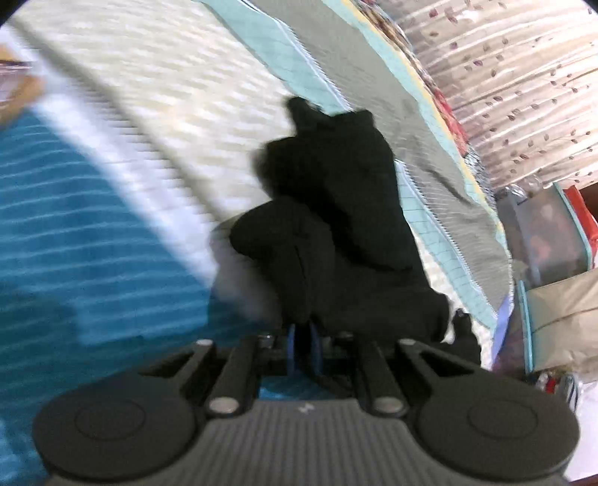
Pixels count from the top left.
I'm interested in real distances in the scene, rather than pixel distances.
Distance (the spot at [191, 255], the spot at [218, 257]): 2 cm
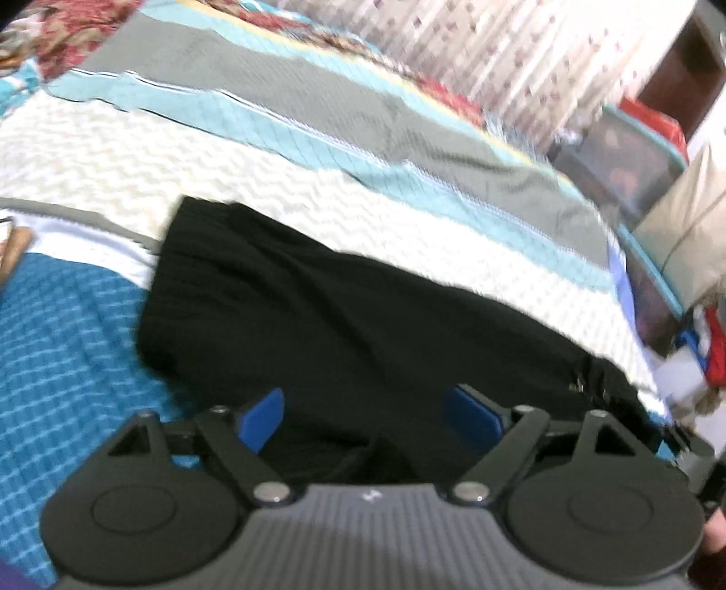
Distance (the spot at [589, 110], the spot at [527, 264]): 112 cm
